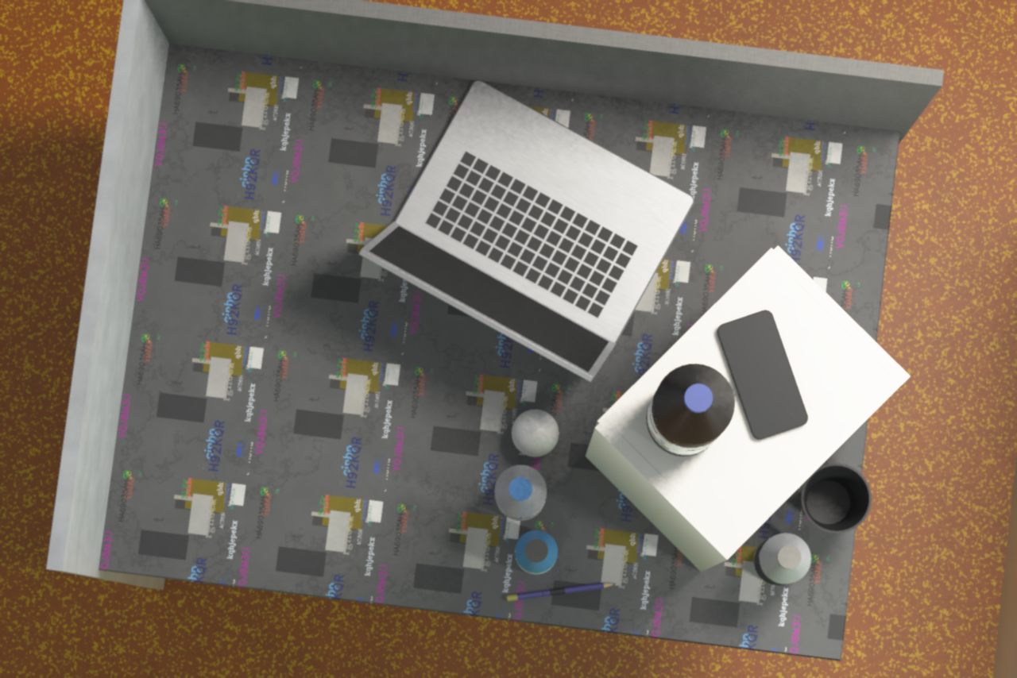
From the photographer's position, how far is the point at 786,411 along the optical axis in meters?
3.760

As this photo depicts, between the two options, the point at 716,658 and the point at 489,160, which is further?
the point at 716,658

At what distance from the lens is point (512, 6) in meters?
5.180

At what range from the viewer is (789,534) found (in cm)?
415.9

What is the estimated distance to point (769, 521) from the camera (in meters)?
4.298

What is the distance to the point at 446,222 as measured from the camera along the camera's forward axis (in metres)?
4.325

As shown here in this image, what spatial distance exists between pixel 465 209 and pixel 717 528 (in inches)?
29.69

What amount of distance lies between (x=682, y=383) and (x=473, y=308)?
0.675 meters

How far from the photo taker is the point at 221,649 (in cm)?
508.2

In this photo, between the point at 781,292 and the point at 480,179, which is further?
the point at 480,179

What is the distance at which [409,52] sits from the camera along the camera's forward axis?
4.208 metres

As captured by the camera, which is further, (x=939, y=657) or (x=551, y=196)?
(x=939, y=657)

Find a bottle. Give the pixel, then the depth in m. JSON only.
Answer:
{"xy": [520, 492], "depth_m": 4.126}

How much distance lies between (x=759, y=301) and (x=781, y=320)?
0.110ft

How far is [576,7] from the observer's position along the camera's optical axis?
16.995ft

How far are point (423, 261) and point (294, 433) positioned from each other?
30.2 centimetres

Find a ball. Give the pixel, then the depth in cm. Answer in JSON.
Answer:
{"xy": [535, 433], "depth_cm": 424.7}

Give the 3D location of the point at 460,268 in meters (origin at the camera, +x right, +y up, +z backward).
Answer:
(-0.063, 0.093, -4.270)

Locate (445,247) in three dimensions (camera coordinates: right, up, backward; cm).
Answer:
(-8.4, 12.2, -432.3)
